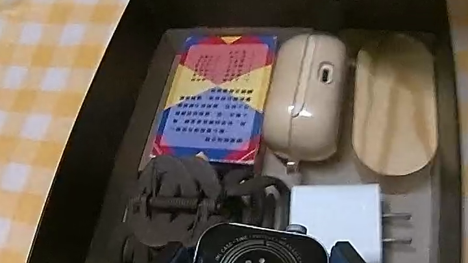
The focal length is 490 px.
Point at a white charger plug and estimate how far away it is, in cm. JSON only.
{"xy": [341, 215], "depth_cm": 21.6}
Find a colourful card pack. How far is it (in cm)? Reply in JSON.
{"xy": [214, 97], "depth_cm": 27.2}
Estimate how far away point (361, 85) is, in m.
0.255
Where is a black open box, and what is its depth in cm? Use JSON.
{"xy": [105, 82], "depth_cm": 24.5}
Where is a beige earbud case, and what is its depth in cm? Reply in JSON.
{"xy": [304, 97], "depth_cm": 23.6}
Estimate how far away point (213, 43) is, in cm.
29.6
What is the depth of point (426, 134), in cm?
23.3
